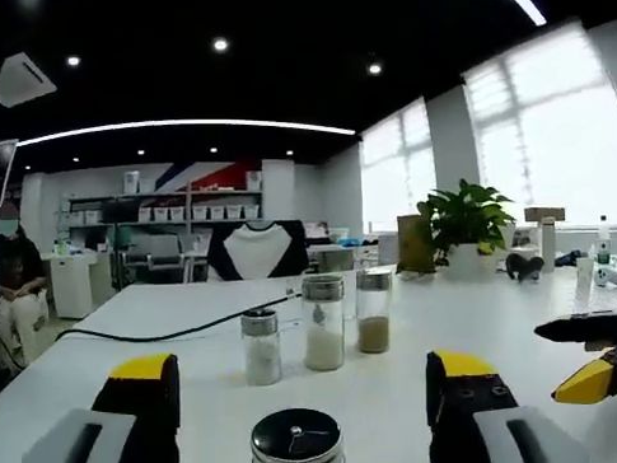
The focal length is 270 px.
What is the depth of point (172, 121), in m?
3.204
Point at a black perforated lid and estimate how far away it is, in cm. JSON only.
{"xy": [291, 435], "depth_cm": 9.8}
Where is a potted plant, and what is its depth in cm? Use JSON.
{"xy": [464, 221], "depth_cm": 83.8}
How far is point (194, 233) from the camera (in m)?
4.726
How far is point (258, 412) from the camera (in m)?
0.232
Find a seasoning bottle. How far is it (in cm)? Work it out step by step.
Pixel: (323, 291)
Endpoints: (304, 323), (342, 322)
Apparent size = sqrt((342 - 304)^2 + (323 - 322)^2) = 38 px
Actual size: about 4.9 cm
Depth = focal length * actual size / apparent size = 270 * 4.9 / 38 = 34.8 cm
